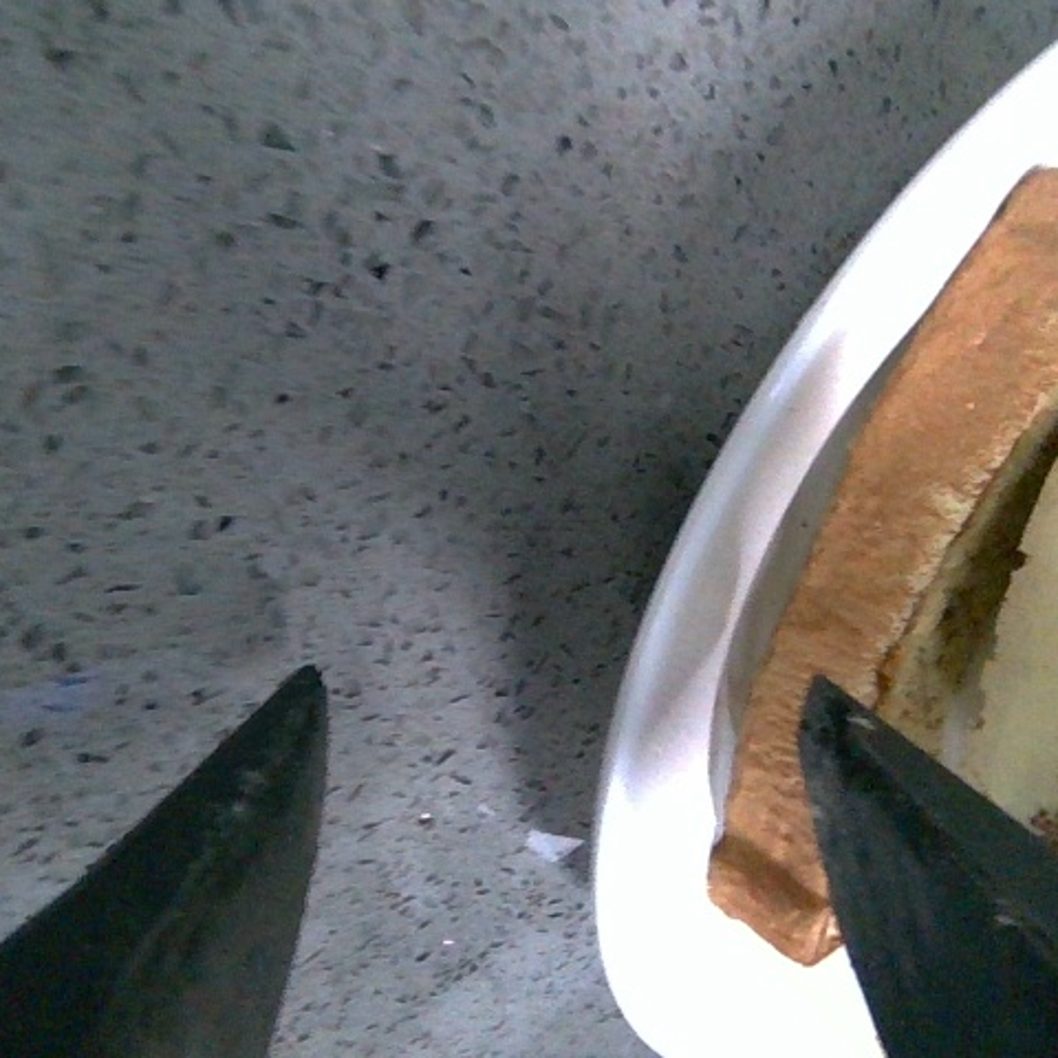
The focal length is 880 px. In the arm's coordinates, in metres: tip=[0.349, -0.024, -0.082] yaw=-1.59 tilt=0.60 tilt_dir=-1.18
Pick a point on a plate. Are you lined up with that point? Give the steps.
Plate: pixel (699, 981)
Where the gripper would land if lowered straight down: (455, 660)
Gap right in the image ≈ 0.032 m
Gap up in the image ≈ -0.053 m
Image right, in the arm's axes = (cos(yaw), sin(yaw)) = (cos(-1.59), sin(-1.59)) = (-0.019, -1.000)
Image up, in the arm's axes = (-sin(yaw), cos(yaw)) = (1.000, -0.019)
Move = gap right × image right + gap up × image up = 0.032 × (-0.019, -1.000) + (-0.053) × (1.000, -0.019) = (-0.054, -0.031) m
New position = tip + move = (0.349, -0.024) + (-0.054, -0.031) = (0.295, -0.055) m
Length of the move = √((-0.054)² + (-0.031)²) = 0.062 m
Lined up (within 0.02 m)? 0.062 ≥ 0.02, so no
